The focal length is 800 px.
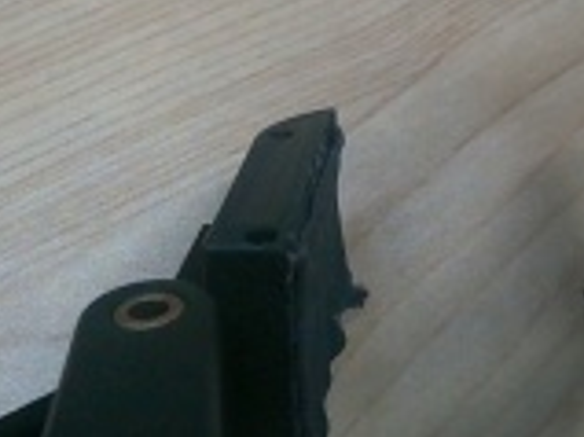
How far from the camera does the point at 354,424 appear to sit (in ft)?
0.333

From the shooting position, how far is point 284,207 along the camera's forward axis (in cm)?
7.9

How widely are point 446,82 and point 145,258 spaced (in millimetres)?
52

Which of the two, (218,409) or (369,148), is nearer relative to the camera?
(218,409)

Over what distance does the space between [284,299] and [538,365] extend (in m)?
0.045

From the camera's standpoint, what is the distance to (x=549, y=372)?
0.333 ft

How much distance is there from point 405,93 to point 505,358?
4.3 cm

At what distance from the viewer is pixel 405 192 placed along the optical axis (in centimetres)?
11.4

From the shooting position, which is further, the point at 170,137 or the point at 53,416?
the point at 170,137

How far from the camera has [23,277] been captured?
11.5cm

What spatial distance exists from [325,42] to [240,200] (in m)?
0.054

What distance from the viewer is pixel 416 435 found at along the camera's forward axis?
0.100m

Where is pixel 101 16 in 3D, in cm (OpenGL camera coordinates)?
(-3.1, 3.3, -13.3)

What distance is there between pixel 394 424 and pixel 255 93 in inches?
2.12

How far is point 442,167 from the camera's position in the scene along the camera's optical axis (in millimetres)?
116

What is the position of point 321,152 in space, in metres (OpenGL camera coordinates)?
(0.004, 0.007, -0.089)

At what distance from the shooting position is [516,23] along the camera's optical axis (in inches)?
4.93

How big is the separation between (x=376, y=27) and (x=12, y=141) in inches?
2.29

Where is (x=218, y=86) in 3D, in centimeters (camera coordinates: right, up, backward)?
(-1.1, 2.1, -12.5)

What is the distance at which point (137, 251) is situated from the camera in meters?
0.115
